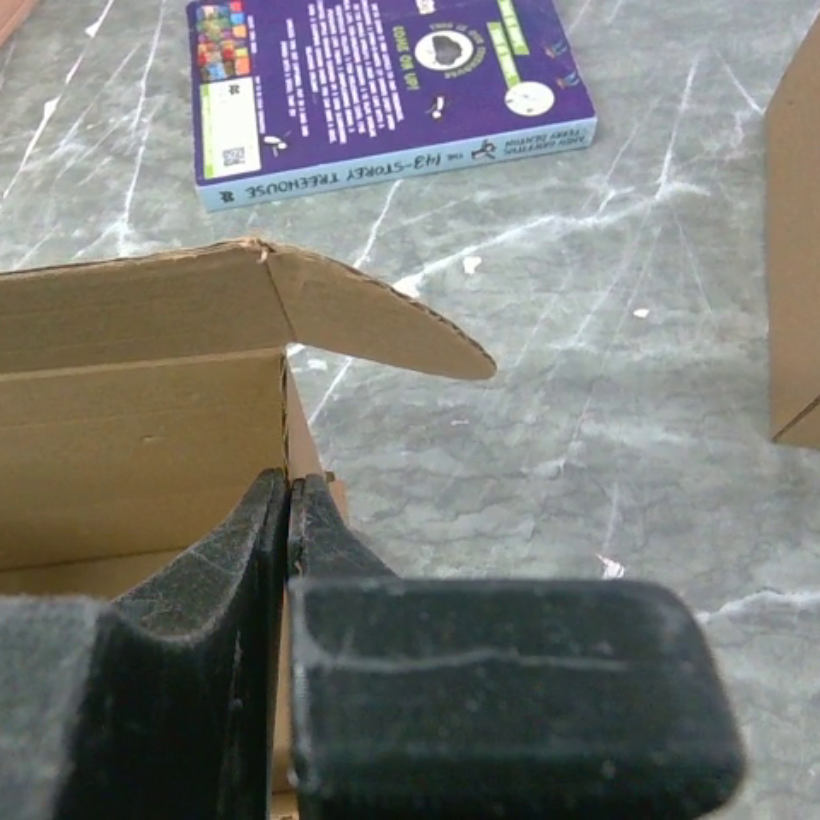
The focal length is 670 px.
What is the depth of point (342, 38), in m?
0.36
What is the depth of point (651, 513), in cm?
25.0
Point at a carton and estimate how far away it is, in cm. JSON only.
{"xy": [808, 118], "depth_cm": 27.4}
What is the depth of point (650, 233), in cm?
30.6
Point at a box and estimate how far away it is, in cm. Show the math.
Position in the image: (318, 94)
Edges: (194, 105), (585, 88)
Size in the image = sqrt((585 - 194)^2 + (105 - 88)^2) = 391 px
True size ≈ 19.8 cm
Depth = focal length * true size / size in the image = 670 * 19.8 / 391 = 33.9 cm
